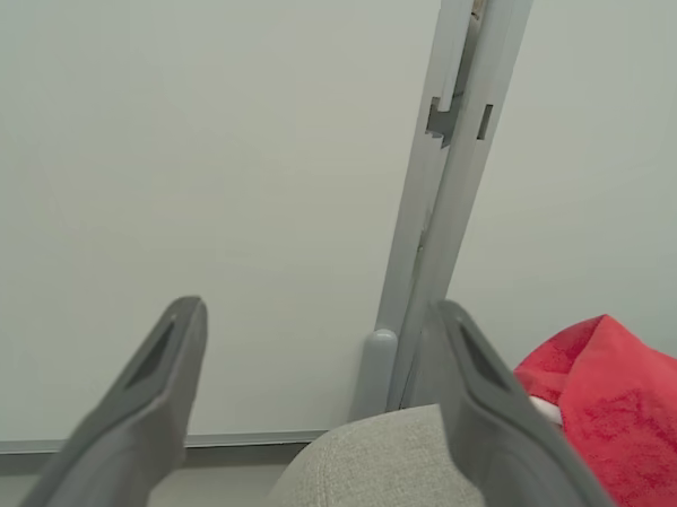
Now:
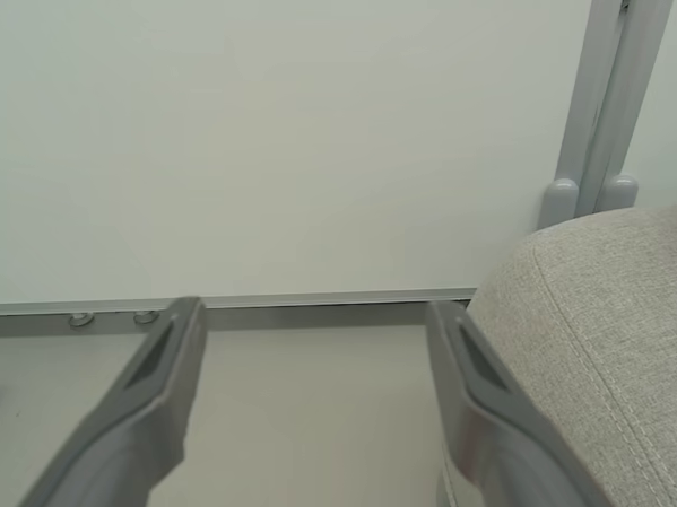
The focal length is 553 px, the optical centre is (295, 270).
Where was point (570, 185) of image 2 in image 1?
[389, 336]
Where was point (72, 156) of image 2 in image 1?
out of view
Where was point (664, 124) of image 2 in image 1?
[474, 284]
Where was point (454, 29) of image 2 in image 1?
[273, 180]
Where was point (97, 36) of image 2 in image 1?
out of view
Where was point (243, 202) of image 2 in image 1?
[33, 339]
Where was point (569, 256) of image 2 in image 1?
[357, 486]
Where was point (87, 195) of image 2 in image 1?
out of view
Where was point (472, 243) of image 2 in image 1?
[293, 388]
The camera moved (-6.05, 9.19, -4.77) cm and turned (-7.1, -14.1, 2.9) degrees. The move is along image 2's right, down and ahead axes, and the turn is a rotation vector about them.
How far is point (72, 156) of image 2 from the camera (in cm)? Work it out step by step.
In image 1: out of view, so can't triangulate
Depth ≈ 65.6 cm
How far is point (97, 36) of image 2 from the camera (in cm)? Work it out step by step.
In image 1: out of view, so can't triangulate
Depth ≈ 57.6 cm
